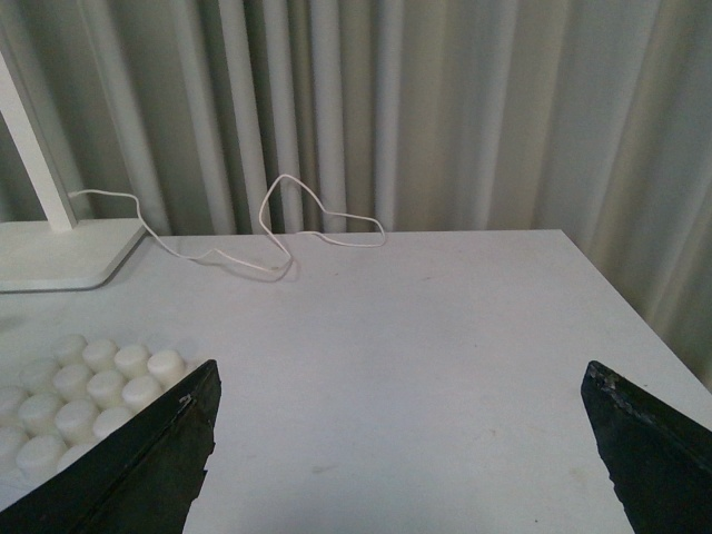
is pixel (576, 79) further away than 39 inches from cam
No.
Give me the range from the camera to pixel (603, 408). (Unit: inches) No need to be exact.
~4 inches.
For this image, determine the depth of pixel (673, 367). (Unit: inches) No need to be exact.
~15 inches.
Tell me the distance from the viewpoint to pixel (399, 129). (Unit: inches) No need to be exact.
~23 inches.
